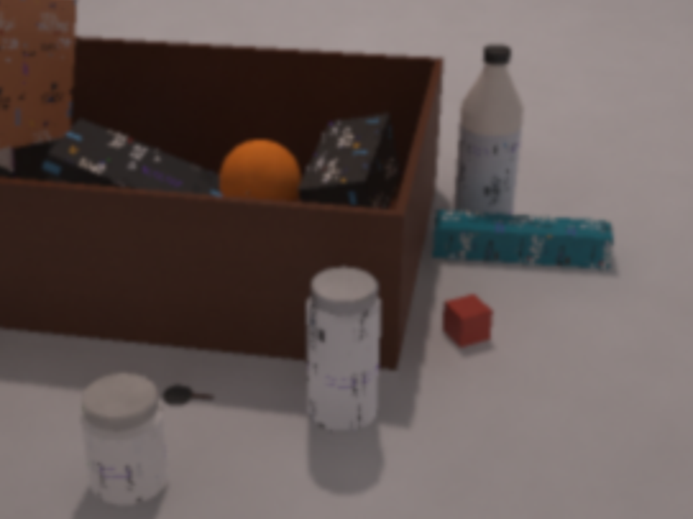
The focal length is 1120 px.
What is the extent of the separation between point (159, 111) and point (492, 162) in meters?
0.437

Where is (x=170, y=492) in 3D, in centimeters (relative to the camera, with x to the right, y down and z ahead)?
(-14.9, 19.6, 93.2)

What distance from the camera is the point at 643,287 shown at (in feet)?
4.017

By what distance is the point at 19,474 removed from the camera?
3.111 ft

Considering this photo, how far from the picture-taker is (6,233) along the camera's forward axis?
1.080 meters

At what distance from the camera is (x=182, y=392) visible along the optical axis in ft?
3.434

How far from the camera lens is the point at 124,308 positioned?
43.37 inches

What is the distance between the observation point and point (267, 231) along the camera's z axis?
40.60 inches

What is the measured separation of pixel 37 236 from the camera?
1075mm

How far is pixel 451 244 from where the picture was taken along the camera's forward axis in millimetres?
1262

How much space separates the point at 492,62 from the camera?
123.0 centimetres

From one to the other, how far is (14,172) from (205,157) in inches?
10.75

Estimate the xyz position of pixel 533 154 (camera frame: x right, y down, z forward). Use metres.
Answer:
(0.248, -0.139, 1.513)

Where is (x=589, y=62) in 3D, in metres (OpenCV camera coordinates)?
(0.383, -0.310, 1.809)
